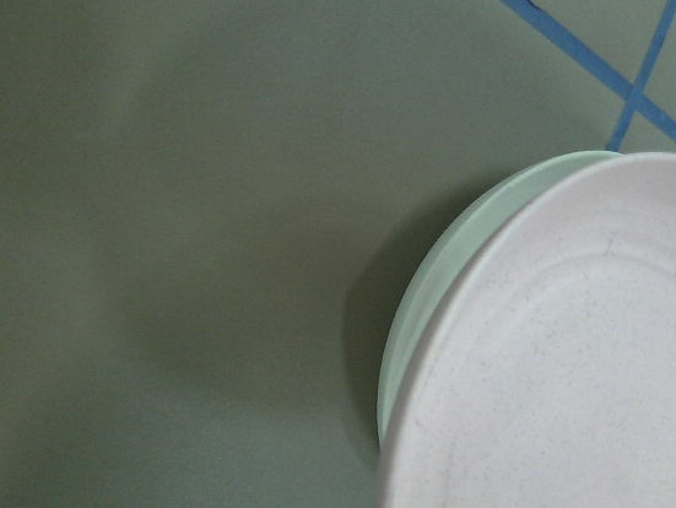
At what distance from the camera does the pink plate at (579, 389) appear, in centimeters? Just the number.
20.2
For the log: distance between the pink plate at (579, 389) and the point at (11, 98), in centimeters? Just the number.
21.8
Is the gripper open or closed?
Can't tell; no gripper fingers visible
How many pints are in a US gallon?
There are 8 pints in a US gallon.
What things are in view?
Two round dishes, blue tape, plain surface
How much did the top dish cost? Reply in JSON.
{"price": null, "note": "can't tell from the photo"}
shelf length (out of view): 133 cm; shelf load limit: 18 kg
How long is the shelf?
133 cm
Say whether the point at (23, 382) is located less than 40 centimetres from the camera that shot this.
Yes.
